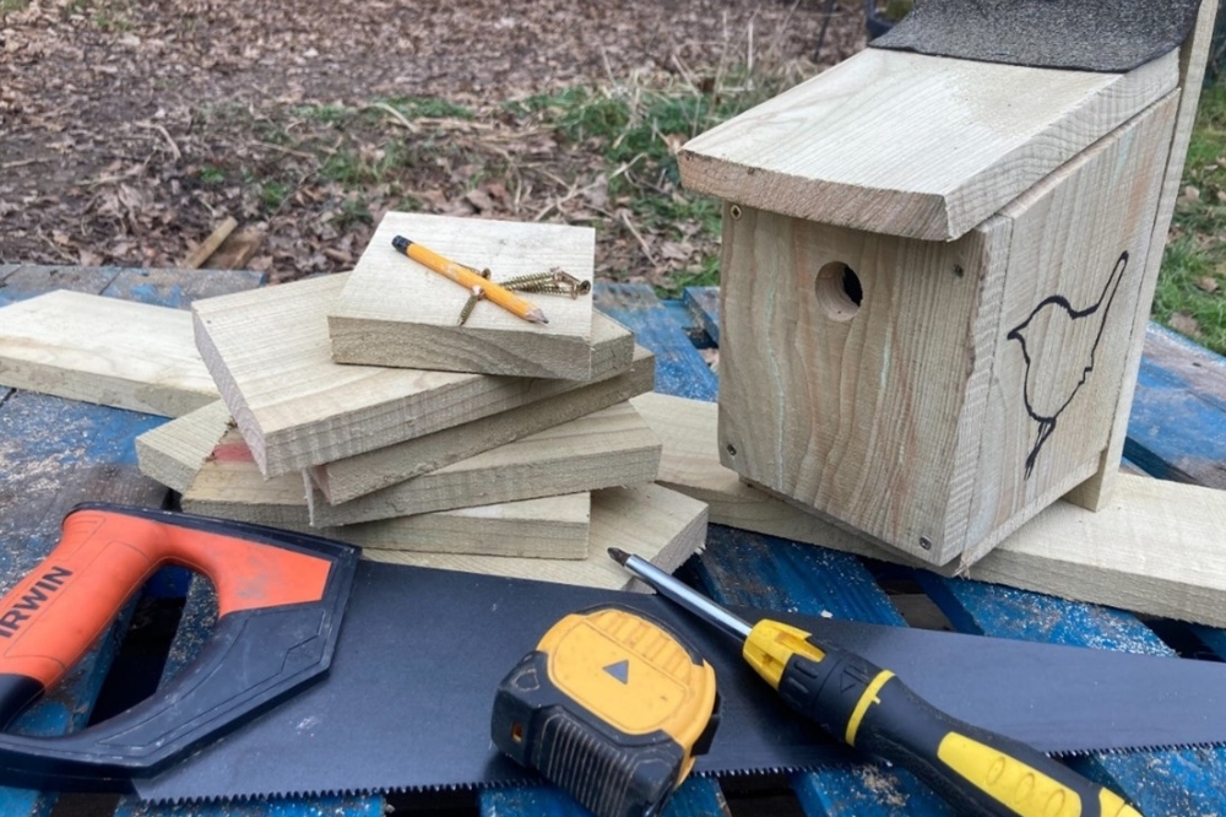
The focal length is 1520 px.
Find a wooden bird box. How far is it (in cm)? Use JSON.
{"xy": [937, 288], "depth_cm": 76.4}
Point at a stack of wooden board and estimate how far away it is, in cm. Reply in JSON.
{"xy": [437, 420], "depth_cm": 79.7}
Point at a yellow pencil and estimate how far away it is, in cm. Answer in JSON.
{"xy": [471, 280], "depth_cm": 84.0}
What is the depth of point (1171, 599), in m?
0.861
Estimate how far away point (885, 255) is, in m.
0.779
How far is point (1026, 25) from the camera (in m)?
0.855
